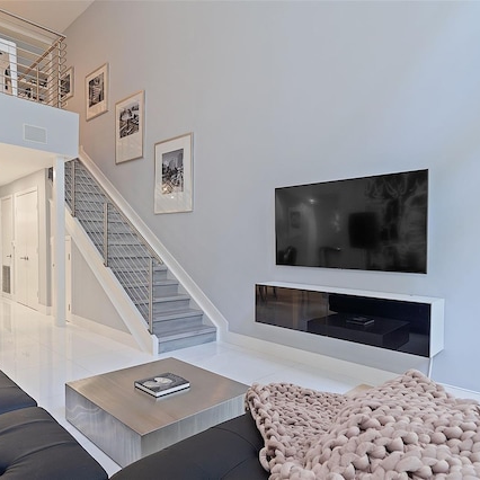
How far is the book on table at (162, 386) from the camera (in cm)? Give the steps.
Edge pixels: (134, 382), (190, 385)
Real span ~ 34.2 cm
Span in pixels = sqrt((190 - 134)**2 + (385 - 382)**2) = 56 px
Focal length ~ 370 px
Depth = focal length * real span / span in pixels = 370 * 34.2 / 56 = 226.0 cm
